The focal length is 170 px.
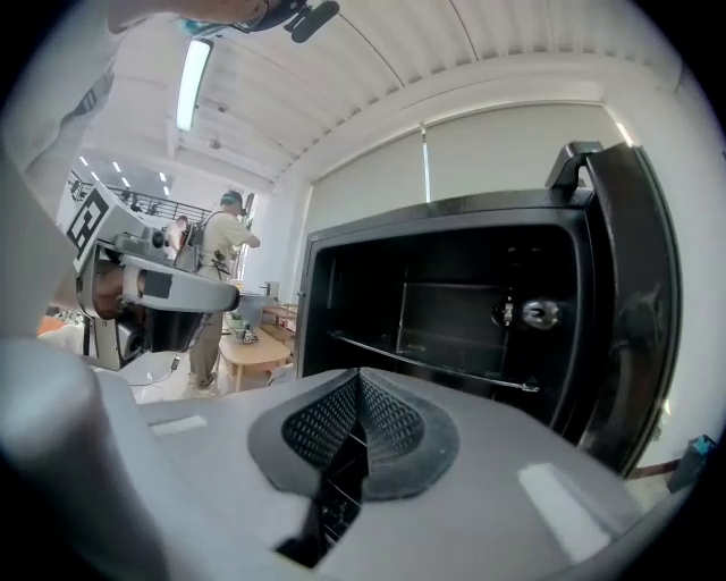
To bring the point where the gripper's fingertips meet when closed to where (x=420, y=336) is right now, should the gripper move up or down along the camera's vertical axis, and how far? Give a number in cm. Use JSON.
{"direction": "down", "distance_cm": 8.3}

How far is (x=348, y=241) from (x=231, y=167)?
3.393 meters

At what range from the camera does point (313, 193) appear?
223.8 cm

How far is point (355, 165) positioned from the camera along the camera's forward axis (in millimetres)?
1750

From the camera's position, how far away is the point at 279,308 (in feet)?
6.313

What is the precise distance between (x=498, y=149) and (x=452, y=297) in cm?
131.4

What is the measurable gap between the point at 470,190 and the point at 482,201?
3.973ft

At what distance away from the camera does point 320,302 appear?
11.23 inches

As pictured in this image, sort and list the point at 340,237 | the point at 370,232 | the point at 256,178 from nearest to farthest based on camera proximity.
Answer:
the point at 370,232
the point at 340,237
the point at 256,178

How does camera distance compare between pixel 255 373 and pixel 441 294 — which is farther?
pixel 255 373

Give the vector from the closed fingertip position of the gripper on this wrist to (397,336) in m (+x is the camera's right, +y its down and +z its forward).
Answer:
(0.107, 0.090, 0.360)

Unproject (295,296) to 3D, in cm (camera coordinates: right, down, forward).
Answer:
(-88.2, 14.8, 218.6)

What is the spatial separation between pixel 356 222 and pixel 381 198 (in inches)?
57.56

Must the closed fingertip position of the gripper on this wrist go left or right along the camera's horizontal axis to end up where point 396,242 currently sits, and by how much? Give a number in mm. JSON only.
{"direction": "right", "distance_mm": 48}

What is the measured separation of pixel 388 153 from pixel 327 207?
0.935 meters

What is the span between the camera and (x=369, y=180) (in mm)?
1593

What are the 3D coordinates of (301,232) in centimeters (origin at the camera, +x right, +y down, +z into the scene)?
(-84.2, -74.1, 224.5)

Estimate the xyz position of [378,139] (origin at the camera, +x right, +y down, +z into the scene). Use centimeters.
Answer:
(16.9, -152.4, 146.2)

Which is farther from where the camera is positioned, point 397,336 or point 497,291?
point 397,336

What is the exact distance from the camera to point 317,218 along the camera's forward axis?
6.888ft

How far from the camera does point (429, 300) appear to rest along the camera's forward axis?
0.435 m

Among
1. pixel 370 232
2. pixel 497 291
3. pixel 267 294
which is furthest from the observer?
pixel 267 294

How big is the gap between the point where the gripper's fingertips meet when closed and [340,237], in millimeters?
185

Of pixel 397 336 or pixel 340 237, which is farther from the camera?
pixel 397 336

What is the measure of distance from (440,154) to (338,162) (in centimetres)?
127.6

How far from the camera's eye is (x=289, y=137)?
1720 mm

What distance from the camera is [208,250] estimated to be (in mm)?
935
